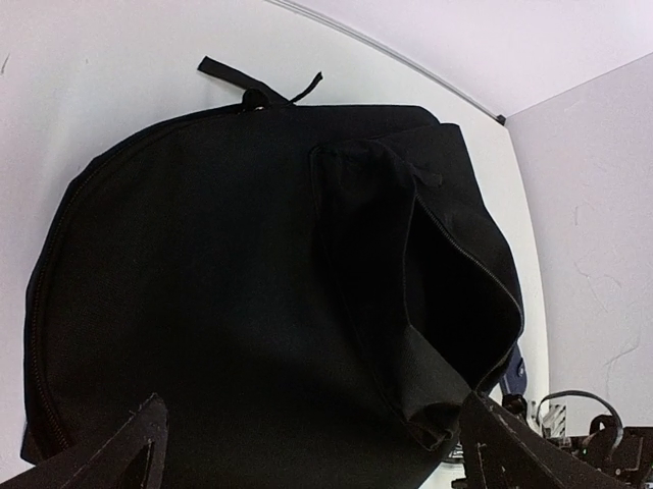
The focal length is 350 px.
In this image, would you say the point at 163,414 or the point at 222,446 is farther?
the point at 222,446

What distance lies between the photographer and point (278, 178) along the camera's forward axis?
0.637 ft

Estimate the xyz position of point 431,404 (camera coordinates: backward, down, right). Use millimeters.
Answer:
(-204, 111, 75)

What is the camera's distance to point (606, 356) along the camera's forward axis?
21.75 inches

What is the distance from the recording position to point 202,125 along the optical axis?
0.563 ft

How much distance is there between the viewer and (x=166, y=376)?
5.54 inches

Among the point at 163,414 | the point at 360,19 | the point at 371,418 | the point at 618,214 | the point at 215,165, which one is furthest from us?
the point at 618,214

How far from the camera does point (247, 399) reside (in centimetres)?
15.9

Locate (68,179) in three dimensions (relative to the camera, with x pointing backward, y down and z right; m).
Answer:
(-0.223, -0.046, -0.196)

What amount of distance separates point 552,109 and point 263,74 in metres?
0.742

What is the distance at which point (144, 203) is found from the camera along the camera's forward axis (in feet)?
0.485

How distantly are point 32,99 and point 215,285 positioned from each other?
24.5 centimetres

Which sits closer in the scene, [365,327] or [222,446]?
[222,446]

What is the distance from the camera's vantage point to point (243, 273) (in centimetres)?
17.4

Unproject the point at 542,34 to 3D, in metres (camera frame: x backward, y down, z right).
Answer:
(-0.488, -0.390, 0.429)

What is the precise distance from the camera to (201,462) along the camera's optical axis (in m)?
0.135

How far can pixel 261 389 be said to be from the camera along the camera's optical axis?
0.165 metres

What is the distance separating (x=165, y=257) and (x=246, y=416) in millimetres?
88

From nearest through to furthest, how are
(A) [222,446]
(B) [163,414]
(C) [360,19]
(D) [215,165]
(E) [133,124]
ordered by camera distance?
(B) [163,414], (A) [222,446], (D) [215,165], (E) [133,124], (C) [360,19]

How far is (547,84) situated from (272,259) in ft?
2.680

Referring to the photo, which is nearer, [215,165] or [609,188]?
[215,165]

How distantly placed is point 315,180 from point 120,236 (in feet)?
0.379

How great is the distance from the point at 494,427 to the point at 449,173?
0.718 feet
